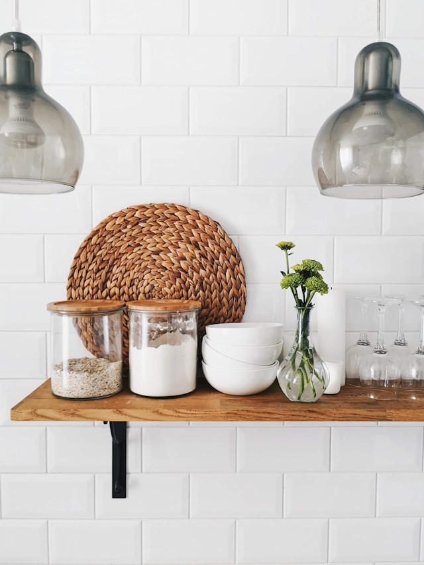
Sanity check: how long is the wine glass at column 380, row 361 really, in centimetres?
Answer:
Roughly 20 cm
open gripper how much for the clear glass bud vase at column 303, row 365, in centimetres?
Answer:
Roughly 9 cm
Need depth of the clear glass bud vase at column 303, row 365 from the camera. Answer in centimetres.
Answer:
Roughly 135 cm
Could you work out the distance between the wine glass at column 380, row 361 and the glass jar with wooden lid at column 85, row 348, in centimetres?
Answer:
Roughly 57 cm
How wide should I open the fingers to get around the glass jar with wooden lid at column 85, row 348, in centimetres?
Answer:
Roughly 13 cm
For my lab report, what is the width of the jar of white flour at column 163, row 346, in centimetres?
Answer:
Roughly 13 cm
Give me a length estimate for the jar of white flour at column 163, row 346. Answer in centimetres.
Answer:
Roughly 18 cm
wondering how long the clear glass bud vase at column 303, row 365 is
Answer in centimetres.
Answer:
Roughly 17 cm
